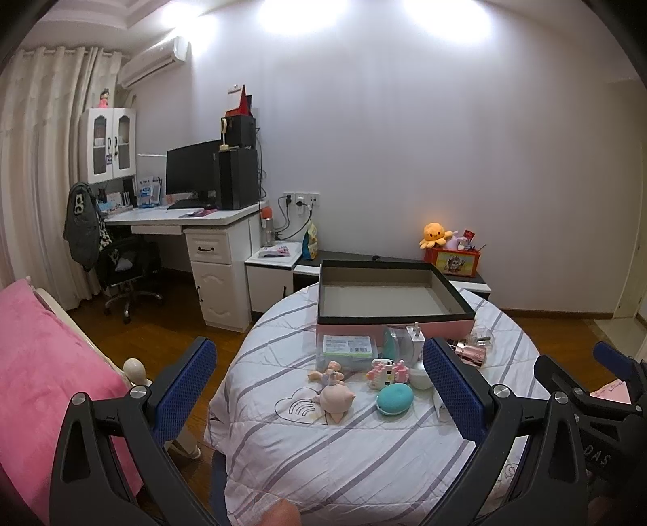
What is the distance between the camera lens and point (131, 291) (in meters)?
1.578

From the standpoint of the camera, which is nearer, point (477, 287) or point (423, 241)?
point (477, 287)

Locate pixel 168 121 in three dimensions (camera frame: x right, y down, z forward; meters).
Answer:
(-1.260, -1.226, 1.570)

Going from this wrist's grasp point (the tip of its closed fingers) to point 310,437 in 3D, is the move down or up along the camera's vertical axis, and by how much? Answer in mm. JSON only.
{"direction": "down", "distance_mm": 157}

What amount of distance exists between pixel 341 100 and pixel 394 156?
490mm

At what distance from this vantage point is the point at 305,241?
1505mm

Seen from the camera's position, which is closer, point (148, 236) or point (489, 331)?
point (489, 331)

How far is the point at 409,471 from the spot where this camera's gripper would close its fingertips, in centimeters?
21.1

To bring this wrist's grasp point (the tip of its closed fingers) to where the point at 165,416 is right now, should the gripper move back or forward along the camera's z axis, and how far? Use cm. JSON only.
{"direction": "back", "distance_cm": 7.1}

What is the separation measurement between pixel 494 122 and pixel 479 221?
2.283ft

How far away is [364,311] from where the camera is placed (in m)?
0.473

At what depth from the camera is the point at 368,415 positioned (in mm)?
260

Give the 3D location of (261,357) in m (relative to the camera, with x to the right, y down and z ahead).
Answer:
(-0.085, 0.137, 0.353)

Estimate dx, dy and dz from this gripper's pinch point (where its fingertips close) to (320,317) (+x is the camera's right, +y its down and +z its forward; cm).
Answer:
(0.5, 4.2, 23.9)

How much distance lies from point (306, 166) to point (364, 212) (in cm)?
47.4

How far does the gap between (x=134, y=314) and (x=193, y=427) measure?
118.1 cm

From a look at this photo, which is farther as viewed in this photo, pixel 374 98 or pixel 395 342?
pixel 374 98

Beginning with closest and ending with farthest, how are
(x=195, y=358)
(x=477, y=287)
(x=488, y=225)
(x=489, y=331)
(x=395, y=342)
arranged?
(x=195, y=358), (x=395, y=342), (x=489, y=331), (x=477, y=287), (x=488, y=225)

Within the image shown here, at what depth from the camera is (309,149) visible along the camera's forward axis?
1466mm

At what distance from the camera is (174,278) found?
6.844ft

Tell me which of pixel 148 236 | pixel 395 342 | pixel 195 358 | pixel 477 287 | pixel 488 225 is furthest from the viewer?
pixel 148 236

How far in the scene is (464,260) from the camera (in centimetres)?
129.5

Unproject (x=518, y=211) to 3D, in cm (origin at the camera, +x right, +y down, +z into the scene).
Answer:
(139.0, -37.7, 127.6)

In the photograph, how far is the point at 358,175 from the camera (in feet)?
4.813

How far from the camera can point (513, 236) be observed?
52.95 inches

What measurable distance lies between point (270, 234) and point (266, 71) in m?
1.176

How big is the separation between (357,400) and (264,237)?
56.43 inches
